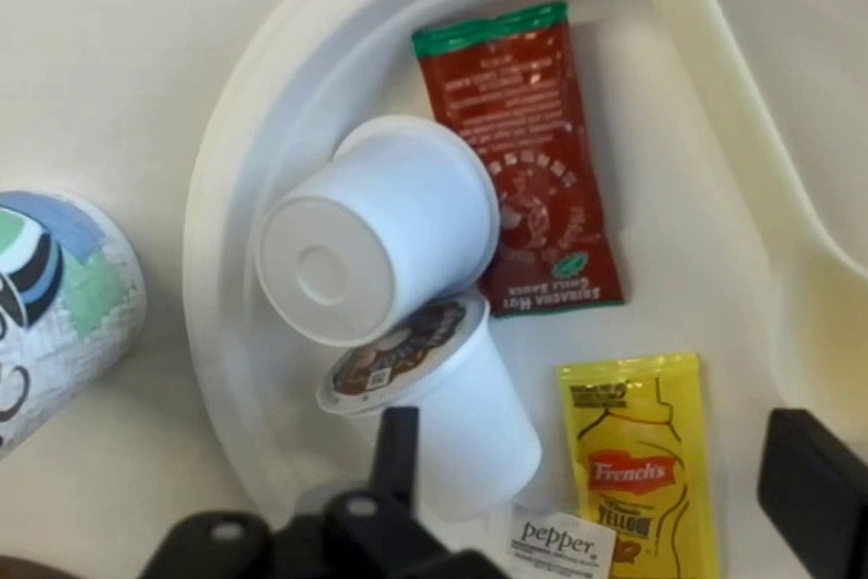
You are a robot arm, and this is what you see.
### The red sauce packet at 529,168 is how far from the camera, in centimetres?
Around 20.1 centimetres.

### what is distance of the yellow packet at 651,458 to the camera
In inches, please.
Around 8.9 inches.

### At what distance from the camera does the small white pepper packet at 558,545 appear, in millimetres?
Around 246 millimetres.

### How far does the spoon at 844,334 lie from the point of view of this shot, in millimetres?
Around 201 millimetres.

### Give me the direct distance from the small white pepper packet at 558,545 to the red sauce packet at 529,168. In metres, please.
Around 0.114 metres.

